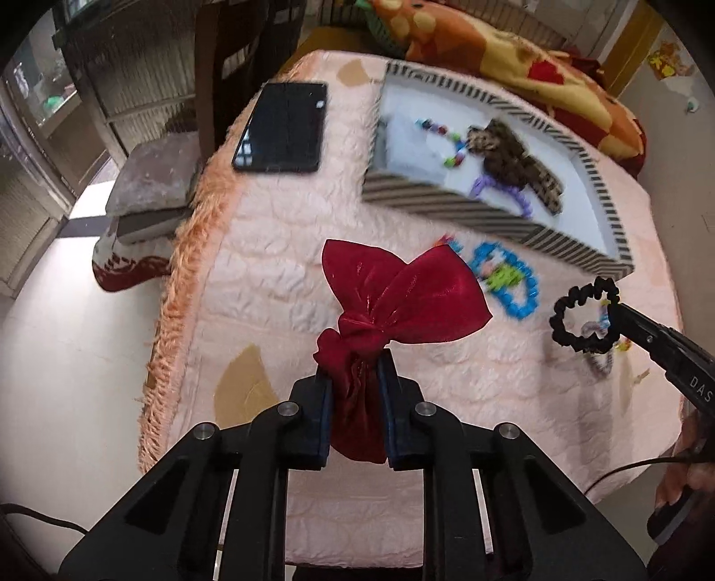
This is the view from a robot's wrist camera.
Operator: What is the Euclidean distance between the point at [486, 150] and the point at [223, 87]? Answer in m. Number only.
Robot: 0.377
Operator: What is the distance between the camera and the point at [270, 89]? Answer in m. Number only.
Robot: 0.245
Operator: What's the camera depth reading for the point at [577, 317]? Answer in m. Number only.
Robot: 0.202
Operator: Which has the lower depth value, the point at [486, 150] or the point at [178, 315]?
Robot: point at [178, 315]
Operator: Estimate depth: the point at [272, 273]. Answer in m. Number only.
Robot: 0.178
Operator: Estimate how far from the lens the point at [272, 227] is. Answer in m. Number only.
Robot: 0.190
